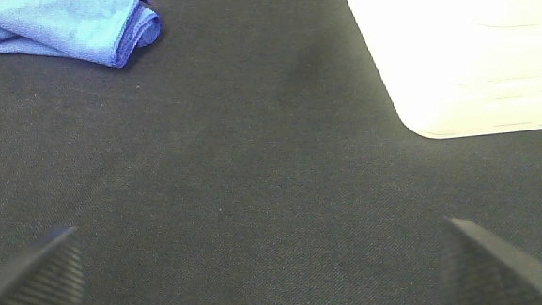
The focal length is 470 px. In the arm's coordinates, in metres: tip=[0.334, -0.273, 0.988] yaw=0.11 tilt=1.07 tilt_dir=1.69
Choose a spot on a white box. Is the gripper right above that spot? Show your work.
White box: at (443, 39)
Spot straight below the gripper: below the image
Gap right in the image ≈ 0.136 m
Gap up in the image ≈ 0.213 m
Image right, in the arm's axes = (cos(yaw), sin(yaw)) = (cos(0.11), sin(0.11)) = (0.994, 0.110)
Image up, in the arm's axes = (-sin(yaw), cos(yaw)) = (-0.110, 0.994)
Move = gap right × image right + gap up × image up = 0.136 × (0.994, 0.110) + 0.213 × (-0.110, 0.994) = (0.112, 0.227) m
New position = tip + move = (0.334, -0.273) + (0.112, 0.227) = (0.446, -0.046) m
Length of the move = √(0.112² + 0.227²) = 0.253 m
Lined up (within 0.02 m)? 0.253 ≥ 0.02, so no
